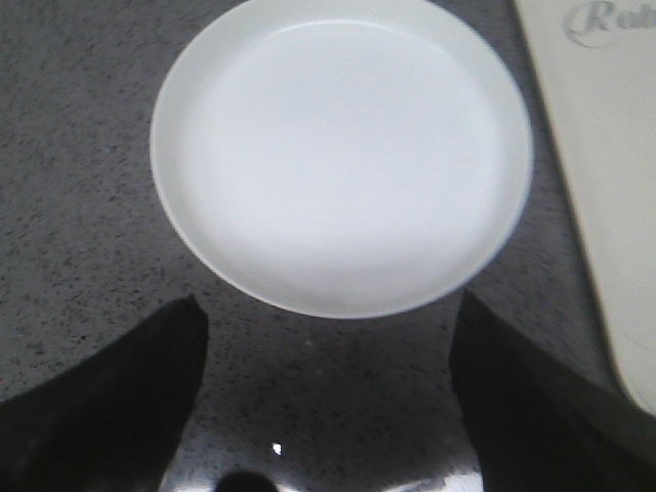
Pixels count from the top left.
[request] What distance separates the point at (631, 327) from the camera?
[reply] The depth is 0.23 meters.
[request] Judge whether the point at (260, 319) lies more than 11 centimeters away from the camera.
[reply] Yes
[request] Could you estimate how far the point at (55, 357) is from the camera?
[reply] Somewhere near 0.23 meters.
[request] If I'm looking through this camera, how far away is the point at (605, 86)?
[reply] It's about 0.27 meters away.
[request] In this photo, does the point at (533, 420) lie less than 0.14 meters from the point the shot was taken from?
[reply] Yes
